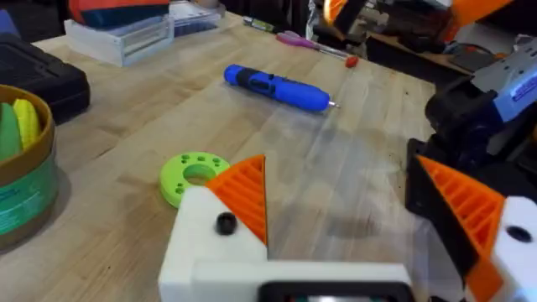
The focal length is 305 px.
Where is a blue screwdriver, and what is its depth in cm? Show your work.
Pixel: (277, 87)
Endpoints: (275, 99), (283, 76)
Span in the image = √((283 - 275)² + (99 - 76)²) = 24 px
Actual span ≈ 4.5 cm
Distance = focal length × actual span / span in the image = 305 × 4.5 / 24 = 57.2 cm
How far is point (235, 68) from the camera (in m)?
0.58
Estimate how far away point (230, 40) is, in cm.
79.2
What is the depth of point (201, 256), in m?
0.12
